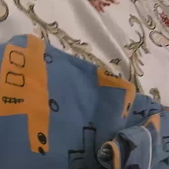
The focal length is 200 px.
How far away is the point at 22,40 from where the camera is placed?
15.2 cm

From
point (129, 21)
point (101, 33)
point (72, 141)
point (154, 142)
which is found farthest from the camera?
point (129, 21)

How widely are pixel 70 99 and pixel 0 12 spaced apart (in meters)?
0.115

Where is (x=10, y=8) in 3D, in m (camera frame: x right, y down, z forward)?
(-0.079, -0.081, 0.184)

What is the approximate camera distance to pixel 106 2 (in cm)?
28.2

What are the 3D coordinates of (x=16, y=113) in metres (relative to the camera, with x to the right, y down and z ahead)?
(-0.048, 0.019, 0.131)

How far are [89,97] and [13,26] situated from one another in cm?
10.2

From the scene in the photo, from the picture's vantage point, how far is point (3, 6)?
0.593 ft

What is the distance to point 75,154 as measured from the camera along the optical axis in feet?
0.473

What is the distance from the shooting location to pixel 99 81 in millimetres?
173

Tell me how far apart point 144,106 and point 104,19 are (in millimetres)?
136

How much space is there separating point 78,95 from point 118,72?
0.076m

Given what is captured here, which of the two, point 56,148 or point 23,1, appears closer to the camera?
point 56,148

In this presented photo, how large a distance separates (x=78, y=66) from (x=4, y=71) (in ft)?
0.214

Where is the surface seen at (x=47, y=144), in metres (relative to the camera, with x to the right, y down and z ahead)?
(-0.027, 0.042, 0.136)

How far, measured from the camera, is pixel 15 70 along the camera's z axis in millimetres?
139

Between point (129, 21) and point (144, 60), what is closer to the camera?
point (144, 60)

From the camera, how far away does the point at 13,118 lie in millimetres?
128

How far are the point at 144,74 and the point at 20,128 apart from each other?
0.170 metres

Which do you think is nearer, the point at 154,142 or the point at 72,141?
the point at 72,141

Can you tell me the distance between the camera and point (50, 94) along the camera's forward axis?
14.9cm

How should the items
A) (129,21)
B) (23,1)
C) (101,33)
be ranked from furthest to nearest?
(129,21), (101,33), (23,1)

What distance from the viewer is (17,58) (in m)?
0.143
